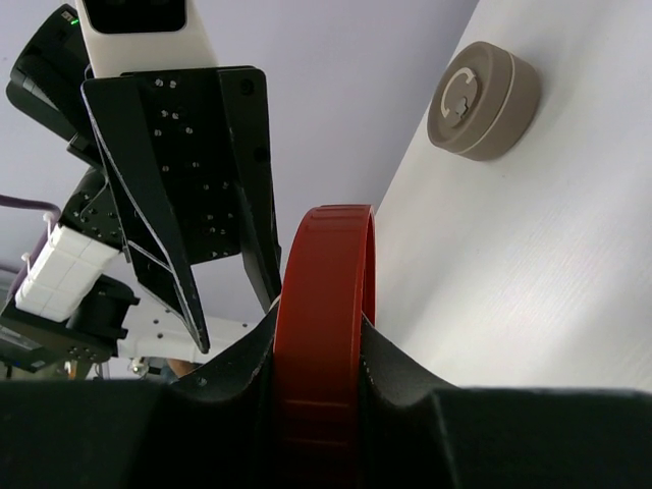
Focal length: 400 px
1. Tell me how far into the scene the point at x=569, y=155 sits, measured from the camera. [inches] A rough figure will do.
~14 inches
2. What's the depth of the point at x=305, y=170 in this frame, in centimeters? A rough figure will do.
~75 centimeters
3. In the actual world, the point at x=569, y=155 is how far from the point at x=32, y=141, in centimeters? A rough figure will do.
~80 centimeters
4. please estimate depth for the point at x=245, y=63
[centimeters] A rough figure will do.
~65 centimeters
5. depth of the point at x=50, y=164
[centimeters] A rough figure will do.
~70 centimeters
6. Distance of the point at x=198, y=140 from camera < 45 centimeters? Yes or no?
yes
